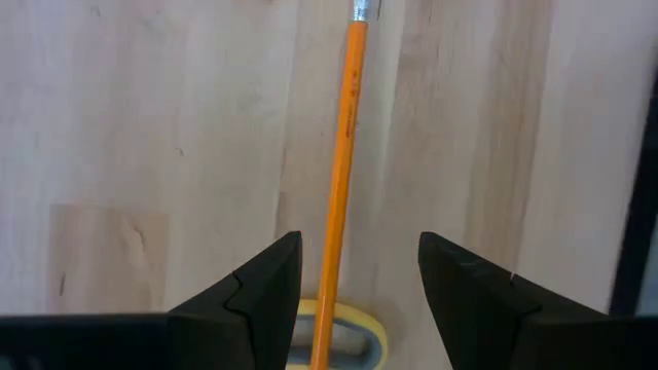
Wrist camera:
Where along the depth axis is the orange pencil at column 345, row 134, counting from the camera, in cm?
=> approximately 13.5 centimetres
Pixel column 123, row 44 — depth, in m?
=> approximately 0.125 metres
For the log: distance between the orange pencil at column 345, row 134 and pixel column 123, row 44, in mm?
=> approximately 91 millimetres
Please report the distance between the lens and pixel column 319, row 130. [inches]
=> approximately 5.6 inches
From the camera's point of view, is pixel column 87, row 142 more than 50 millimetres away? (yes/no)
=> yes
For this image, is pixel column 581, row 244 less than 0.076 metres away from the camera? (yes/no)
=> no
